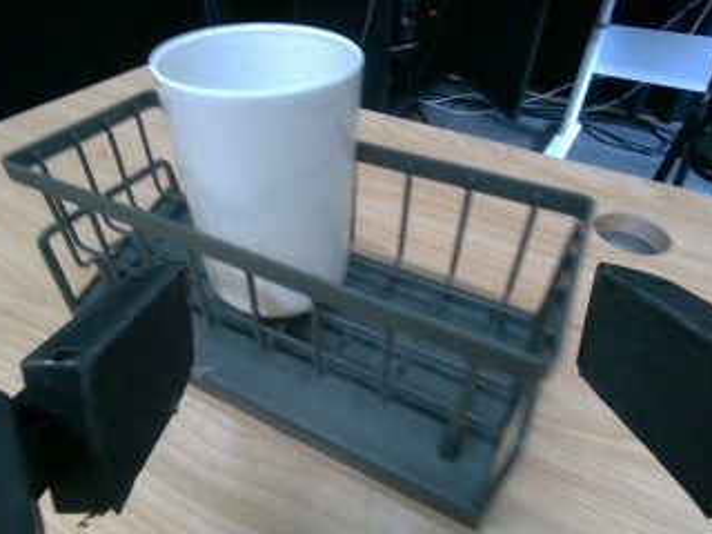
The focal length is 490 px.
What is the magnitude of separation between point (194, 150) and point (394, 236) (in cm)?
19.8

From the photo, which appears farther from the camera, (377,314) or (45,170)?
(45,170)

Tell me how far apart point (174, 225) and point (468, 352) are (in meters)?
0.11

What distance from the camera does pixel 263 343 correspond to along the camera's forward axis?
217 mm

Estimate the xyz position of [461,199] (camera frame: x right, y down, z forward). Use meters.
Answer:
(0.080, -0.052, 0.372)

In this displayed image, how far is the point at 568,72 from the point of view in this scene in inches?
71.70

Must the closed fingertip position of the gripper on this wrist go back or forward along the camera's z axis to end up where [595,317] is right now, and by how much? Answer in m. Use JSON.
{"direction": "back", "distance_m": 0.023}

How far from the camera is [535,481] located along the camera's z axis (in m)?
0.21

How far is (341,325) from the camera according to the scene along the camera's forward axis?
227mm

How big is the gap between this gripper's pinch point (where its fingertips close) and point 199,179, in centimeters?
8.7

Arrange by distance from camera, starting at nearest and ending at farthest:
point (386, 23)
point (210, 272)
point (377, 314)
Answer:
point (377, 314) → point (210, 272) → point (386, 23)

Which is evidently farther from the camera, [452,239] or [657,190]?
[657,190]

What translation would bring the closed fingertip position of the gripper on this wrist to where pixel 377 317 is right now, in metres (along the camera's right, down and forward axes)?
(0.002, 0.008, 0.032)

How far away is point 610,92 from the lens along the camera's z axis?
1.81 m

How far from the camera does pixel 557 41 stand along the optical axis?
178.3 cm

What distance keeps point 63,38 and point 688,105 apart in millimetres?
1923

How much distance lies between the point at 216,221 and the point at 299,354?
80 mm

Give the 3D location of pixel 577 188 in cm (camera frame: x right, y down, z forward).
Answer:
(17.4, -6.2, 38.6)

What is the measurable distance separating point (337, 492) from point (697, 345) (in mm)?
166

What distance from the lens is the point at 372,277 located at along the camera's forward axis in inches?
9.56

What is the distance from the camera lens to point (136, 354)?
71mm

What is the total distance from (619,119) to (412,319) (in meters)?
2.04

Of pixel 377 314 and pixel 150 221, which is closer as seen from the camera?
pixel 377 314

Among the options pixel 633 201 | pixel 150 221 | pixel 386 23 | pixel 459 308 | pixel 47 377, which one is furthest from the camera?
pixel 386 23

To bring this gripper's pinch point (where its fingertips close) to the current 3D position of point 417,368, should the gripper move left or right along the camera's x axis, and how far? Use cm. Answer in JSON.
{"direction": "right", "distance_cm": 2.3}

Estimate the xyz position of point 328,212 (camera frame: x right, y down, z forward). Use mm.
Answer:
(-11, -20, 180)

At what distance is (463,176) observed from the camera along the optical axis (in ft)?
0.67
